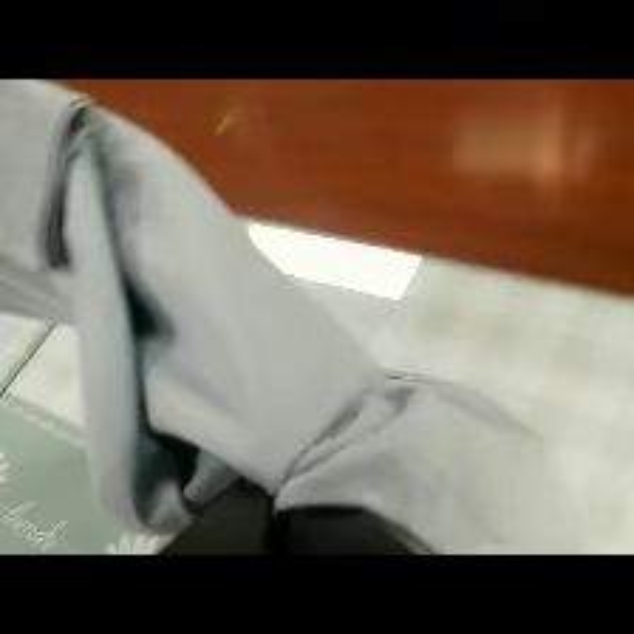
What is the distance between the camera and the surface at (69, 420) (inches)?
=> 34.1 inches
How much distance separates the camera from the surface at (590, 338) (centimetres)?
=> 66.4 centimetres
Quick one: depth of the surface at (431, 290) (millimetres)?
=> 761 millimetres
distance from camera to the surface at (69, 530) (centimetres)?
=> 77.4 centimetres
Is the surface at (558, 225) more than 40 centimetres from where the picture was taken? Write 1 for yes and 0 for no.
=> 1
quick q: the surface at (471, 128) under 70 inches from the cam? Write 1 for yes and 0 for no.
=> 1
